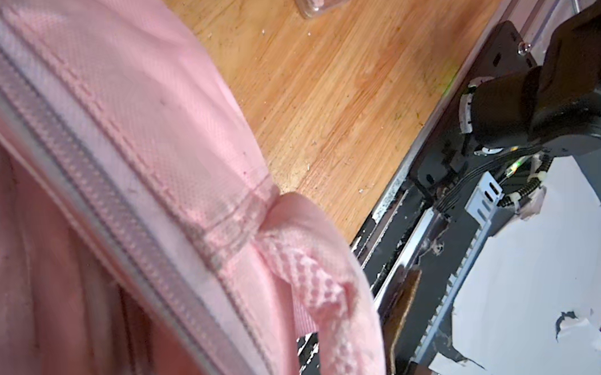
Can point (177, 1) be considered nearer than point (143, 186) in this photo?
No

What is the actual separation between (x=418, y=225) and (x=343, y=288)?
11.83 inches

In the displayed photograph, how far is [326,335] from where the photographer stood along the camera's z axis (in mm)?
95

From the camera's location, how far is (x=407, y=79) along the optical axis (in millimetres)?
366

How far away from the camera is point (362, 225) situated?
345 millimetres

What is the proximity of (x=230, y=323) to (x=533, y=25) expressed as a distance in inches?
19.75

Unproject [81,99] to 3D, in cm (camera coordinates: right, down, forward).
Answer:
(-4.4, -1.6, 7.6)

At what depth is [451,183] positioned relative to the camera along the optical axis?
0.38 meters

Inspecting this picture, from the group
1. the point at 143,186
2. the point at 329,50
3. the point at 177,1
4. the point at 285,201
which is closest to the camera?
the point at 143,186

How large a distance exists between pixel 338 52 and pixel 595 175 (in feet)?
1.28

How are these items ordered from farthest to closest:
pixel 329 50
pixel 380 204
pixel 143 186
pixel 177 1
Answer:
1. pixel 380 204
2. pixel 329 50
3. pixel 177 1
4. pixel 143 186

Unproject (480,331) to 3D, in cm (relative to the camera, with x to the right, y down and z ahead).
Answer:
(18.8, 14.4, 40.9)

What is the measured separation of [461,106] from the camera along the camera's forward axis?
1.278ft

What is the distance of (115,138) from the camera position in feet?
0.25

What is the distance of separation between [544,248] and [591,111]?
0.23 m

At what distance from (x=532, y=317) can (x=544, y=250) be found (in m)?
0.07

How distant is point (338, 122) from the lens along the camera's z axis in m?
0.33

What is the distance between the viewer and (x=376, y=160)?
1.139 feet

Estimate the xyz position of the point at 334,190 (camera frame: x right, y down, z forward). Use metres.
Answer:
(0.028, 0.003, 0.326)

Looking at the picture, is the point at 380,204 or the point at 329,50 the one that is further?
the point at 380,204

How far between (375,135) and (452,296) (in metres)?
0.17

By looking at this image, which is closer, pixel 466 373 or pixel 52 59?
pixel 52 59

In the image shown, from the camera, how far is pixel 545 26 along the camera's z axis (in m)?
0.46
